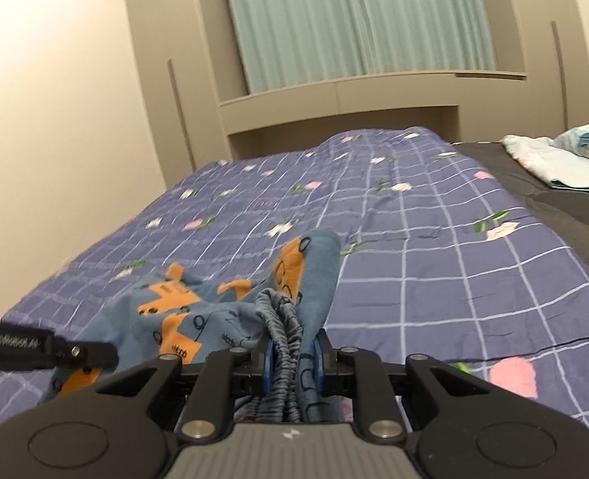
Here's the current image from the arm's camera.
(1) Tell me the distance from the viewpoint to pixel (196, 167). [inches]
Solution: 77.6
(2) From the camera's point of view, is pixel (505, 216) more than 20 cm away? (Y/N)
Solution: Y
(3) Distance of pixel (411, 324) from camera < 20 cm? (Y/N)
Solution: N
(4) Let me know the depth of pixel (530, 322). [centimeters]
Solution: 21.5
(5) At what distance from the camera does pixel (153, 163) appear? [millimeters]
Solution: 1958
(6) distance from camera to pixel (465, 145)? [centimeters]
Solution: 107.3
